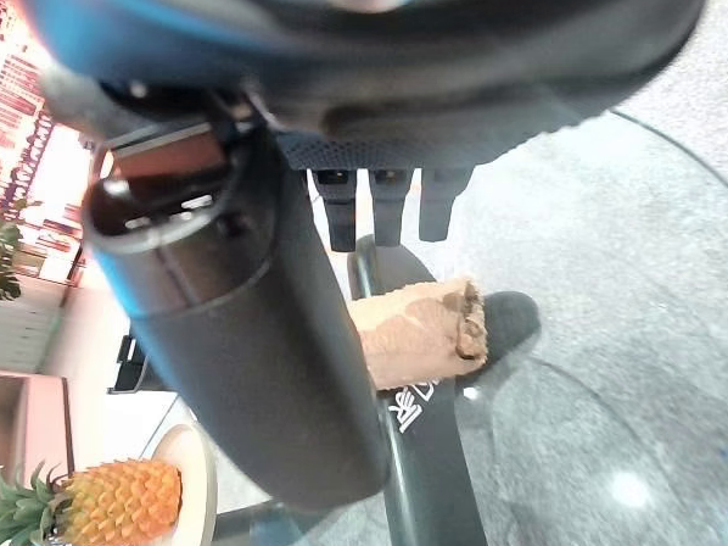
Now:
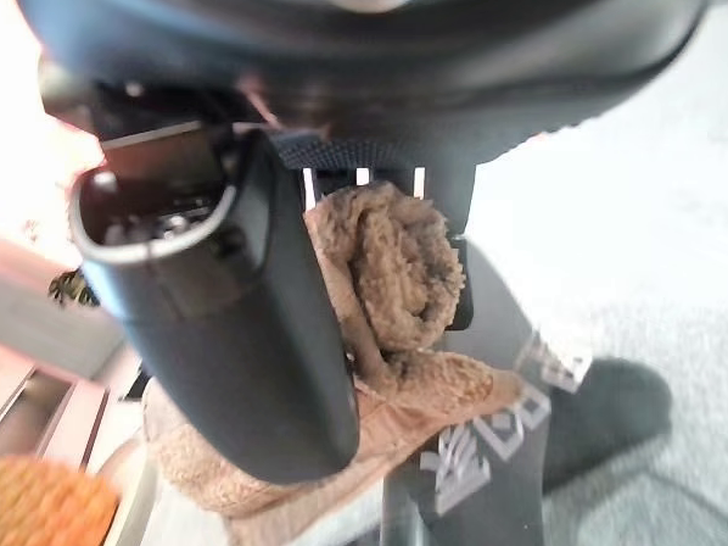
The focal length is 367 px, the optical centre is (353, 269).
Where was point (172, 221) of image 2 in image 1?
on the gripper
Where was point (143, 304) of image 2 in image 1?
on the gripper
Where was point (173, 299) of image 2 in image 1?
on the gripper
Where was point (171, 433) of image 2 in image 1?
hidden
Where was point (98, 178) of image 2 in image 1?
on the gripper
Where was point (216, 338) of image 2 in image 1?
on the gripper
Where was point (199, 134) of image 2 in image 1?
on the gripper
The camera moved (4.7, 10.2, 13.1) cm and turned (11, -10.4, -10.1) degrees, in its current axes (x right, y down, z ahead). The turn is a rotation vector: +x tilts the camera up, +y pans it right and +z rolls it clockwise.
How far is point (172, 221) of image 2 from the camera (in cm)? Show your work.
Same point in image 1: it moves with the camera, so can't triangulate
Depth ~ 5.1 cm
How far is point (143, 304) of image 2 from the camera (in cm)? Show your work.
Same point in image 1: it moves with the camera, so can't triangulate
Depth ~ 5.1 cm
